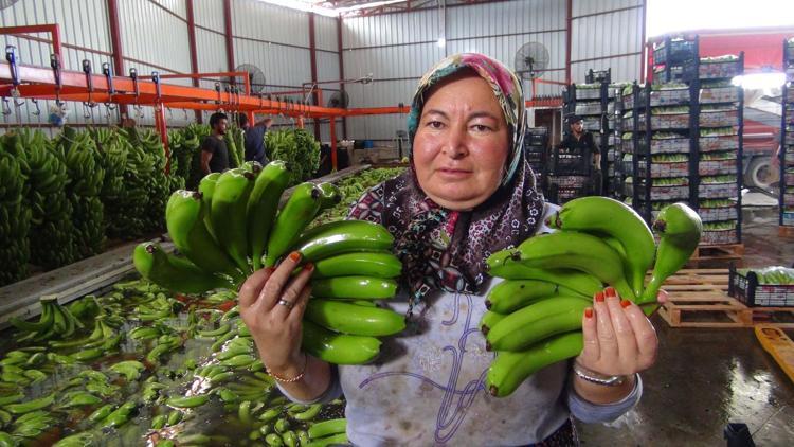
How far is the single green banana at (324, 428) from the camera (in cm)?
225.2
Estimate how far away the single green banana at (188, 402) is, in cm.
240.0
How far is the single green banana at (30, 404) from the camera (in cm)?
232.8
